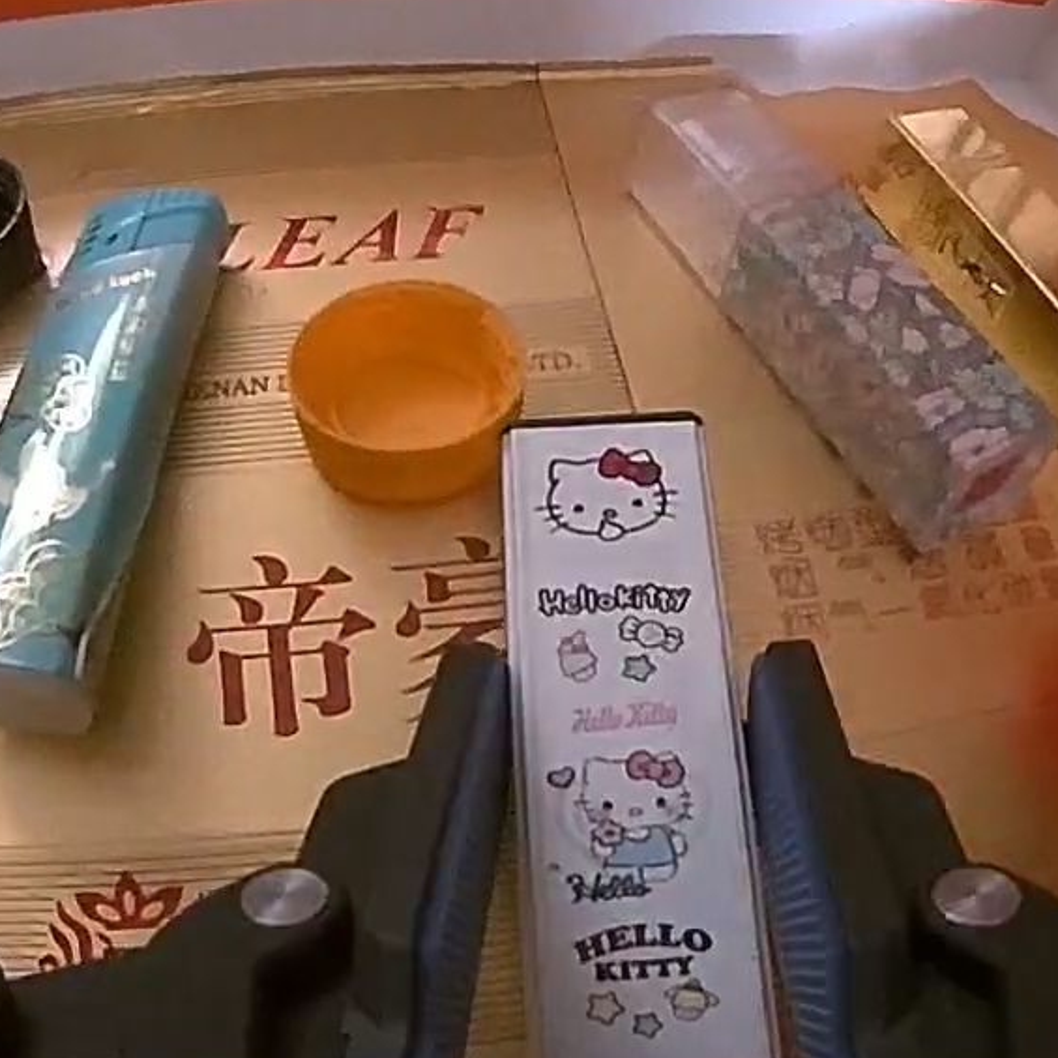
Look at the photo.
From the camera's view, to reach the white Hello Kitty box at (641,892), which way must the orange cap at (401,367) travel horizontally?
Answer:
Right
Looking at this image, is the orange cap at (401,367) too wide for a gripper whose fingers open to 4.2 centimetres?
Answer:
Nope
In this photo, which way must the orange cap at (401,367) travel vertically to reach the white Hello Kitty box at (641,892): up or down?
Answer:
Down
